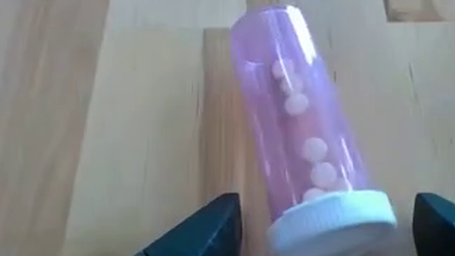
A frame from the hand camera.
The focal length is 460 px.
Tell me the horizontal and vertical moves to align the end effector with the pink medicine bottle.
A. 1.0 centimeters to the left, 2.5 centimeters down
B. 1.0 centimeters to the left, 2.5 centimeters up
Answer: B.
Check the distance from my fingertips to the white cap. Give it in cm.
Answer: 1.6 centimeters
